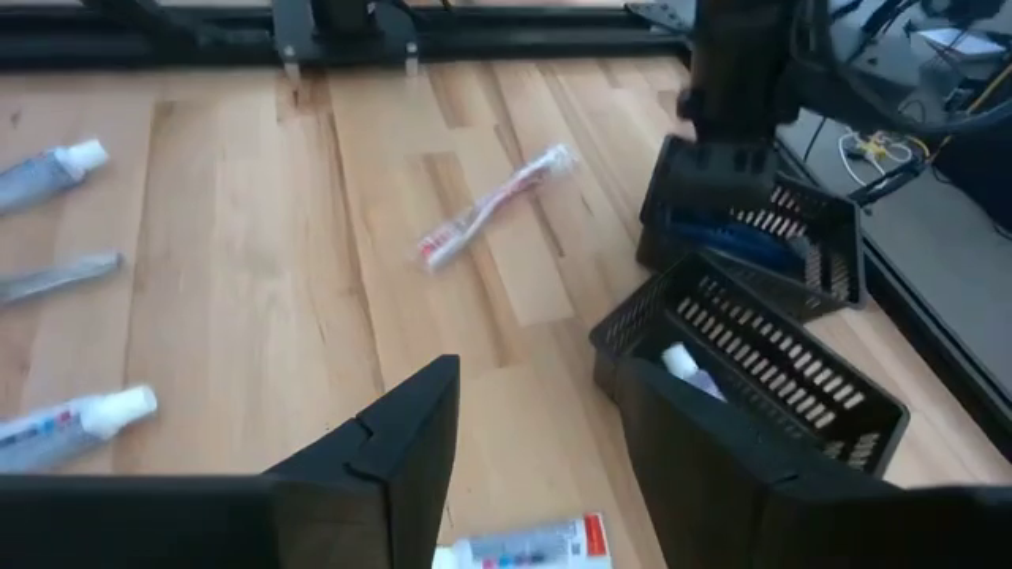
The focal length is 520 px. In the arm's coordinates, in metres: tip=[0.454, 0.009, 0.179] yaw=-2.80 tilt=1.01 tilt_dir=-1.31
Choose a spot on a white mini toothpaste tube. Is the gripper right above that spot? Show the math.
White mini toothpaste tube: at (675, 356)
Spot straight below the gripper: (476, 540)
Offset right in the picture ≈ 0.120 m
Offset up in the picture ≈ 0.107 m
Picture right, in the arm's axes = (cos(yaw), sin(yaw)) = (cos(-2.80), sin(-2.80)) = (-0.942, -0.335)
Picture up, in the arm's axes = (-sin(yaw), cos(yaw)) = (0.335, -0.942)
Move = offset right × picture right + offset up × picture up = 0.120 × (-0.942, -0.335) + 0.107 × (0.335, -0.942) = (-0.077, -0.141) m
Goal = tip + move = (0.454, 0.009) + (-0.077, -0.141) = (0.377, -0.132) m
Length of the move = √((-0.077)² + (-0.141)²) = 0.161 m
Lined up (within 0.02 m)? 0.161 ≥ 0.02, so no
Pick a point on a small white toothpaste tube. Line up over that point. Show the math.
Small white toothpaste tube: at (51, 435)
Spot straight below the gripper: (476, 540)
Offset right in the picture ≈ -0.207 m
Offset up in the picture ≈ 0.039 m
Picture right, in the arm's axes = (cos(yaw), sin(yaw)) = (cos(-2.80), sin(-2.80)) = (-0.942, -0.335)
Picture up, in the arm's axes = (-sin(yaw), cos(yaw)) = (0.335, -0.942)
Move = offset right × picture right + offset up × picture up = -0.207 × (-0.942, -0.335) + 0.039 × (0.335, -0.942) = (0.208, 0.033) m
Goal = tip + move = (0.454, 0.009) + (0.208, 0.033) = (0.662, 0.042) m
Length of the move = √(0.208² + 0.033²) = 0.211 m
Lined up before the move (within 0.02 m)? 0.211 ≥ 0.02, so no
